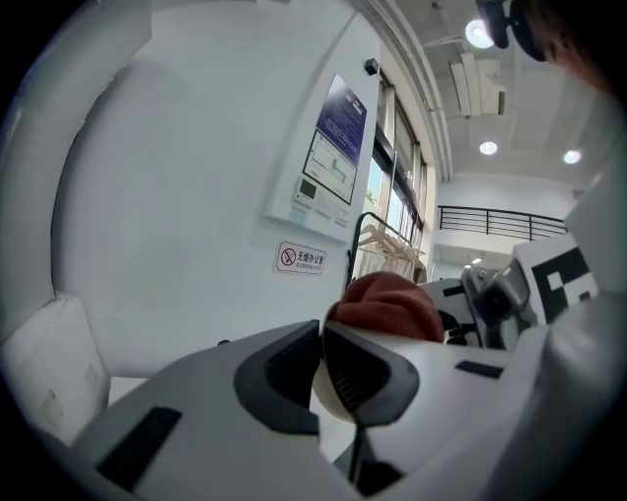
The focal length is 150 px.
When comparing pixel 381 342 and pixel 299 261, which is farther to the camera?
pixel 299 261

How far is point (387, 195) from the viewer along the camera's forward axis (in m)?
1.548

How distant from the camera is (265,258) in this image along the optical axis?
494 mm

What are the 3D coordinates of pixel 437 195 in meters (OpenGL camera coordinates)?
(3.412, 1.516, -3.228)

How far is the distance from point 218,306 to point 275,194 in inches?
15.42

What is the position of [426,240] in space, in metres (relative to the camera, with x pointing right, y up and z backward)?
(2.697, 0.247, -3.021)

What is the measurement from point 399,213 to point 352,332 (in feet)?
8.041

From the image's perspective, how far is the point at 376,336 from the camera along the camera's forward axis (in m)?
0.077

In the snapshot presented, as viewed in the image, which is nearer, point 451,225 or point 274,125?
point 274,125

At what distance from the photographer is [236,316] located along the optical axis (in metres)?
0.439

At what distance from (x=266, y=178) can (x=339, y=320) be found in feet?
1.592

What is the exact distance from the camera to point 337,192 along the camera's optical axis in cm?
61.1

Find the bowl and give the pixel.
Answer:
(325, 398)

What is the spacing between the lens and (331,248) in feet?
2.290

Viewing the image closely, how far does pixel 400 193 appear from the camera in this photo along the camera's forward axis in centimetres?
196.6

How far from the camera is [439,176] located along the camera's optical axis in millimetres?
3361

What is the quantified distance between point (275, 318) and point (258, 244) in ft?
0.972

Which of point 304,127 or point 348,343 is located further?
point 304,127
